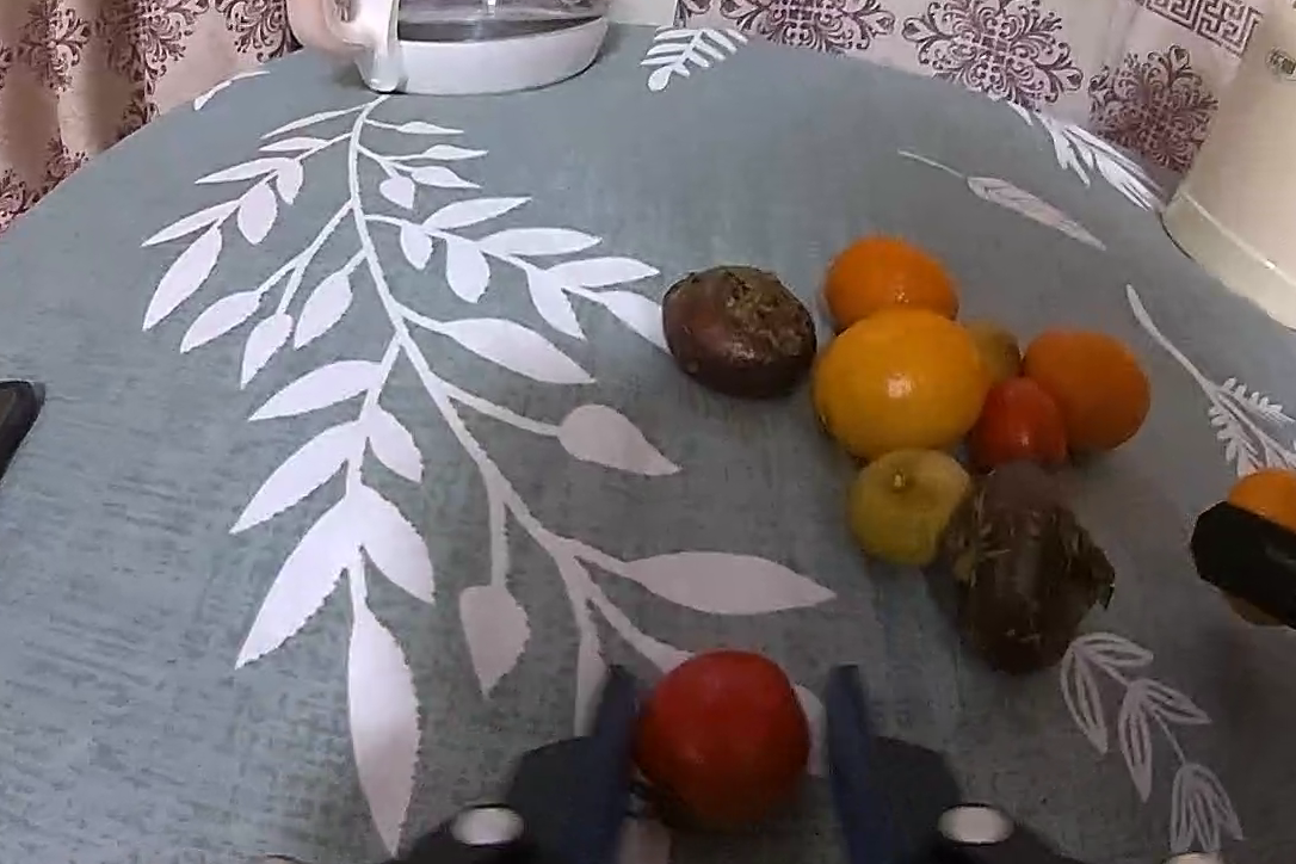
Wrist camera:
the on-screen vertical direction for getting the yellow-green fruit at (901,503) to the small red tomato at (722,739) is down
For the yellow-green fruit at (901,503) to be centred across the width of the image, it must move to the left.
